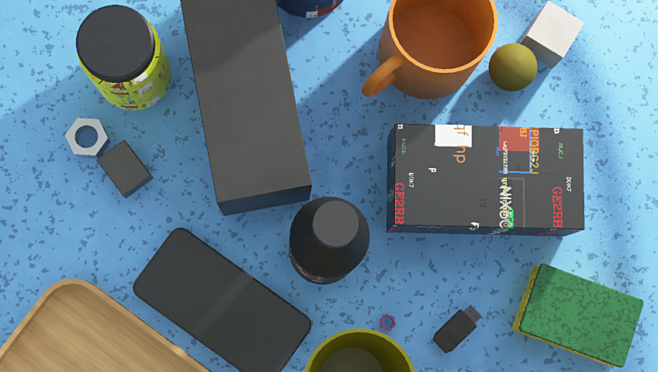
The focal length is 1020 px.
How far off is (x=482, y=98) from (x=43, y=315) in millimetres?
431

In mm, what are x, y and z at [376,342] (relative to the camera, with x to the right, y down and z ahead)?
(38, 126, 818)

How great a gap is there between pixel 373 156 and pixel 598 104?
0.693 feet

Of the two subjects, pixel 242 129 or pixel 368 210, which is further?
pixel 368 210

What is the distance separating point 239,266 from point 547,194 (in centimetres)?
27.1

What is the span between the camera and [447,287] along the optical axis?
895 mm

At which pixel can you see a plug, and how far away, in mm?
(456, 328), 883 mm

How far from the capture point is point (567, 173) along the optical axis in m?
0.849

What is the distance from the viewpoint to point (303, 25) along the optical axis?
92.3cm

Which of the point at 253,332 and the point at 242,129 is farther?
the point at 253,332

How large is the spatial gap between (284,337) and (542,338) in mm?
220

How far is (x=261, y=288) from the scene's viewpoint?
2.888ft

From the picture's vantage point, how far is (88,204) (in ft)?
2.927

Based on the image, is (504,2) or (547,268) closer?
(547,268)

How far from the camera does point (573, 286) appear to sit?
0.867 m

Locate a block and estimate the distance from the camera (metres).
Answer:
(552,34), 0.892 metres

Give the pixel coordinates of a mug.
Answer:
(432,46)

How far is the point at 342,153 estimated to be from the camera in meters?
0.908

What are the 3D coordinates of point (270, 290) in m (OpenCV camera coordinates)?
(-0.051, 0.090, 0.881)

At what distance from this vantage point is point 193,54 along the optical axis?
0.819 meters

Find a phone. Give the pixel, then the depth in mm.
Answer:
(221, 304), 877 mm
